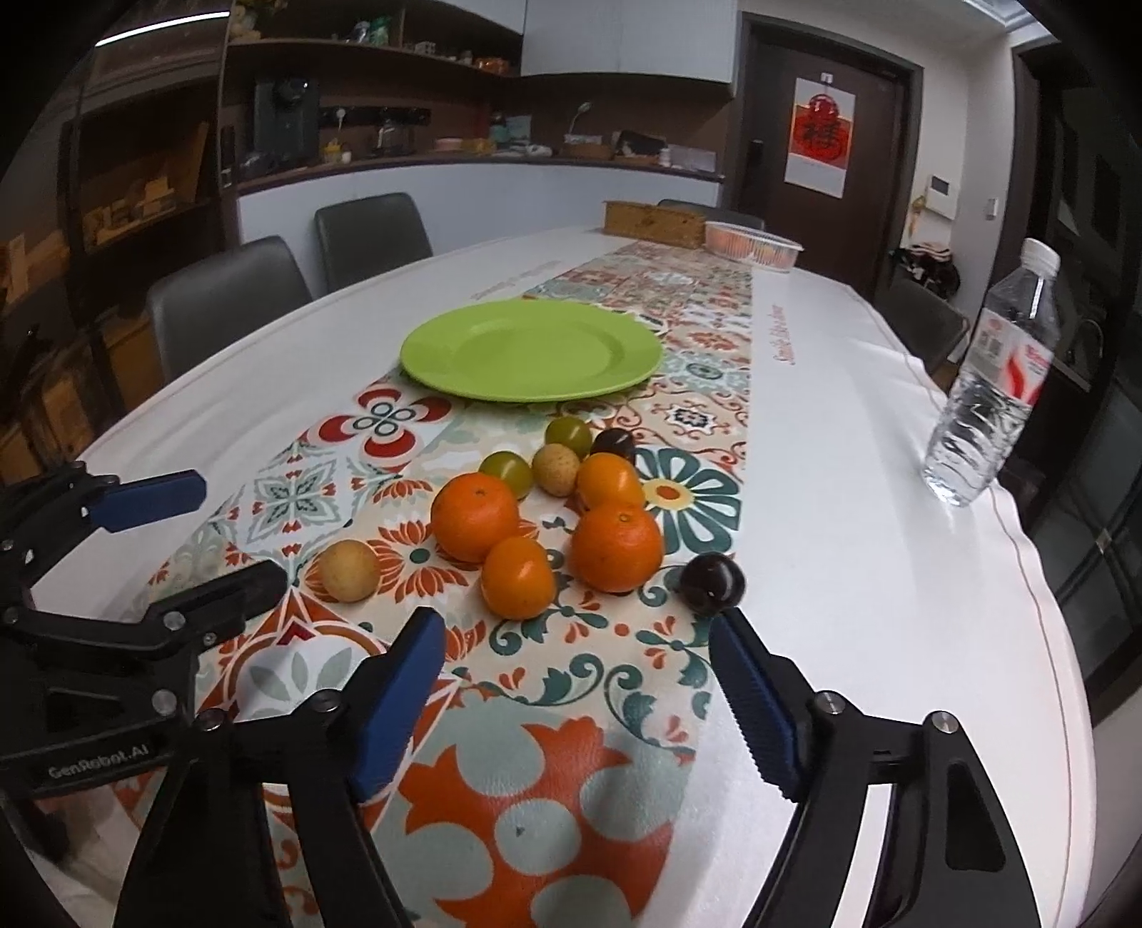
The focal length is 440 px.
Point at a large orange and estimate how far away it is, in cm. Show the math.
Pixel: (473, 507)
Edge pixels: (439, 544), (507, 485)
Span in pixels = √((507 - 439)² + (544 - 485)²) = 90 px
Real span ≈ 3.9 cm
Depth = focal length · real span / span in pixels = 440 · 3.9 / 90 = 19.1 cm
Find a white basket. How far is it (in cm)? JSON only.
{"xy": [739, 243], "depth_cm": 88.6}
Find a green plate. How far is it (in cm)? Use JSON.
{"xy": [509, 349], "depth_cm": 36.4}
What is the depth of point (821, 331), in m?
0.536
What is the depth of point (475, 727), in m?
0.138
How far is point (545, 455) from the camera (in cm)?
22.5
